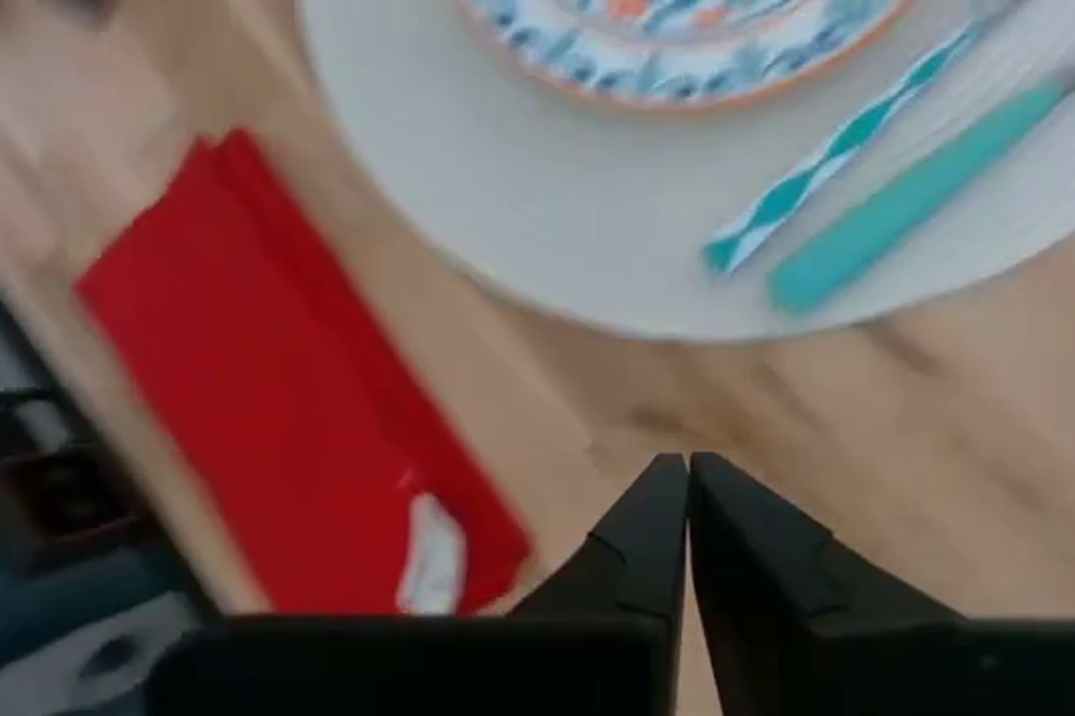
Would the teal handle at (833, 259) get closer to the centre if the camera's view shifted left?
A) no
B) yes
A
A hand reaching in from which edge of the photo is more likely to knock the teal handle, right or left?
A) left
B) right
B
